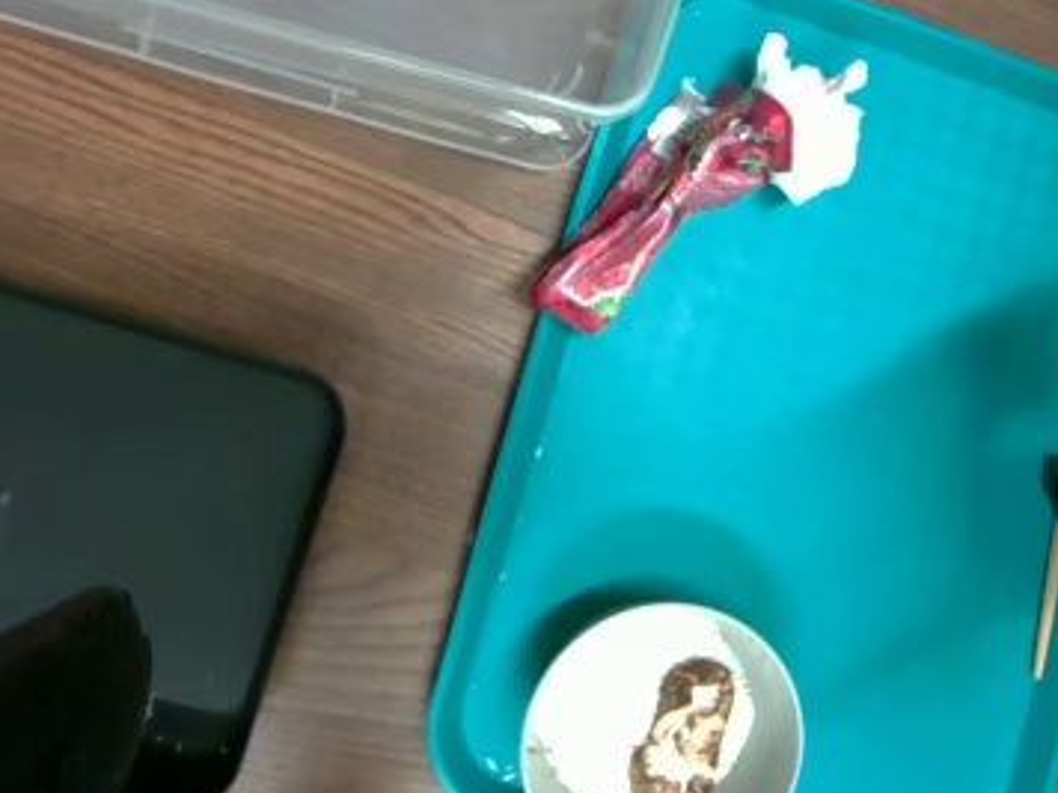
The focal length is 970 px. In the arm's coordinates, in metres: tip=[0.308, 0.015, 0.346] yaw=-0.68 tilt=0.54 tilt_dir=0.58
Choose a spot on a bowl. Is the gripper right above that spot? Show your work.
Bowl: pixel (598, 693)
Going straight down, the gripper lands at: (470, 414)
Offset right in the picture ≈ 0.058 m
Offset up in the picture ≈ -0.123 m
Picture right, in the arm's axes = (cos(yaw), sin(yaw)) = (cos(-0.68), sin(-0.68)) = (0.778, -0.629)
Picture up, in the arm's axes = (-sin(yaw), cos(yaw)) = (0.629, 0.778)
Move = offset right · picture right + offset up · picture up = 0.058 · (0.778, -0.629) + (-0.123) · (0.629, 0.778) = (-0.032, -0.132) m
Target = tip + move = (0.308, 0.015) + (-0.032, -0.132) = (0.276, -0.117) m
Length of the move = √((-0.032)² + (-0.132)²) = 0.136 m
Lined up (within 0.02 m)? 0.136 ≥ 0.02, so no
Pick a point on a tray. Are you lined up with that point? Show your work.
Tray: pixel (777, 446)
Going straight down, the gripper lands at: (470, 414)
Offset right in the picture ≈ 0.146 m
Offset up in the picture ≈ -0.015 m
Picture right, in the arm's axes = (cos(yaw), sin(yaw)) = (cos(-0.68), sin(-0.68)) = (0.778, -0.629)
Picture up, in the arm's axes = (-sin(yaw), cos(yaw)) = (0.629, 0.778)
Move = offset right · picture right + offset up · picture up = 0.146 · (0.778, -0.629) + (-0.015) · (0.629, 0.778) = (0.104, -0.104) m
Target = tip + move = (0.308, 0.015) + (0.104, -0.104) = (0.412, -0.089) m
Length of the move = √(0.104² + (-0.104)²) = 0.147 m
Lined up (within 0.02 m)? 0.147 ≥ 0.02, so no
